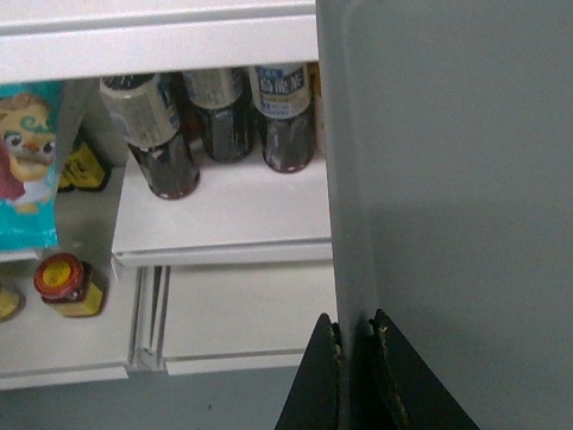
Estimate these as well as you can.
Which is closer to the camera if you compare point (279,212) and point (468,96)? point (468,96)
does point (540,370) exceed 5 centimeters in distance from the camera Yes.
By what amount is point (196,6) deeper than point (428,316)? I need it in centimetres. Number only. 22.2
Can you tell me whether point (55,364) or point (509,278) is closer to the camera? point (509,278)
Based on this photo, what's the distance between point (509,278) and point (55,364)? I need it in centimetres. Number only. 83.4
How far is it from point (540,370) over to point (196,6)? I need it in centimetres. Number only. 31.0
